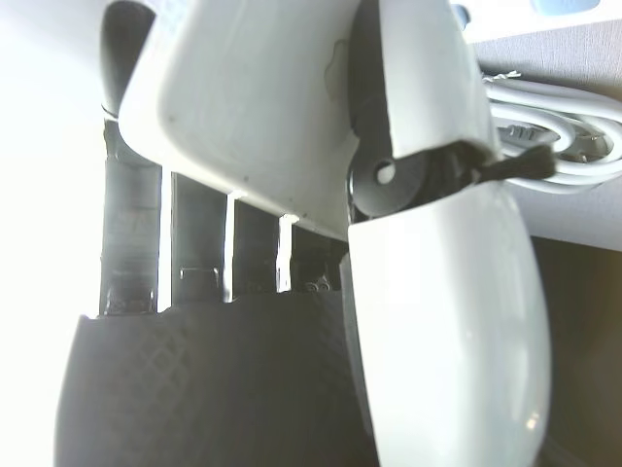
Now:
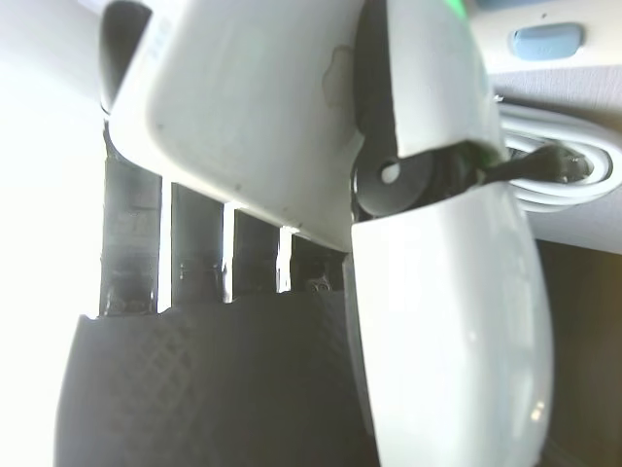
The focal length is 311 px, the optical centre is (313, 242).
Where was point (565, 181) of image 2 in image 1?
[584, 160]
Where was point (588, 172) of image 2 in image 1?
[607, 151]
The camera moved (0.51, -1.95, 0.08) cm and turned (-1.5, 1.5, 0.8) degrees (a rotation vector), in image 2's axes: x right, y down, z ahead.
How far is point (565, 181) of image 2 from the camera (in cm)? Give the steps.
In image 1: (584, 160)
Lens distortion: too large to triangulate
Estimated depth ≈ 17.9 cm
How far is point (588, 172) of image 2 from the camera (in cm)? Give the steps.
In image 1: (607, 151)
Lens distortion: too large to triangulate
Estimated depth ≈ 17.3 cm
